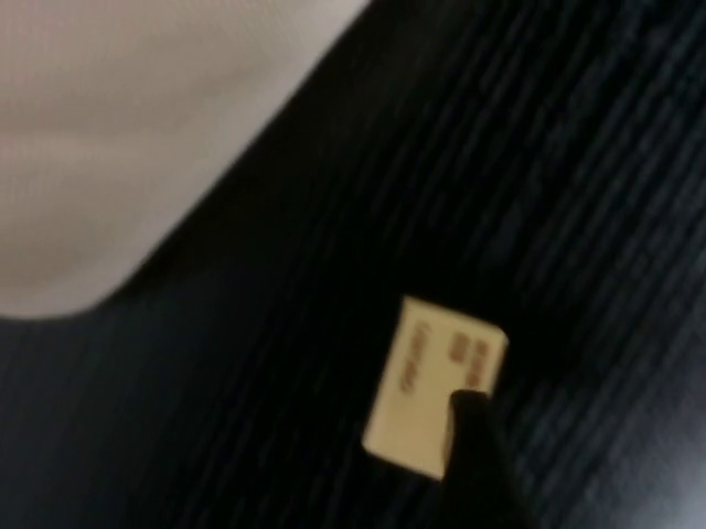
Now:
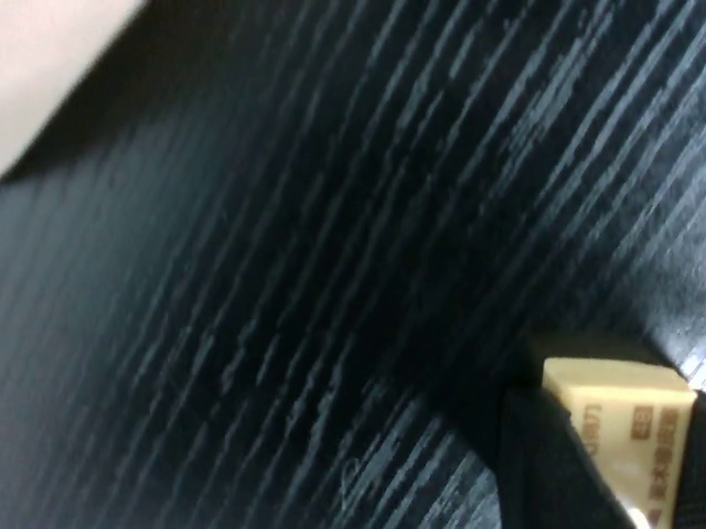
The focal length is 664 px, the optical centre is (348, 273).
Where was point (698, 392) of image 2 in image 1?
moved
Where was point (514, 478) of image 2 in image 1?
on the gripper
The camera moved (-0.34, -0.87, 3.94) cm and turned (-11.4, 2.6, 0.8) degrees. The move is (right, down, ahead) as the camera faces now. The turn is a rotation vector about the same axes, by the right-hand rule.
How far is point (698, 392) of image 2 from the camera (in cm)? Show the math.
Match in image 1: it moved, so can't triangulate
Depth by eye ≈ 11.1 cm
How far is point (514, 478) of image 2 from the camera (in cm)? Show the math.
Match in image 1: it moves with the camera, so can't triangulate
Depth by eye ≈ 9.7 cm
